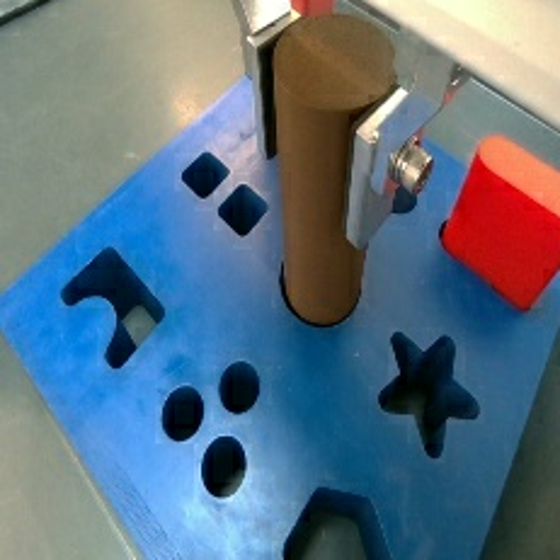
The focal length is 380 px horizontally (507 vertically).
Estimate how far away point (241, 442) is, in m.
0.164
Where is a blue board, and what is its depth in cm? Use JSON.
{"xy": [197, 456], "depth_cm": 16.1}
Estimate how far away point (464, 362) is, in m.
0.182
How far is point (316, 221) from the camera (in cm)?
14.1
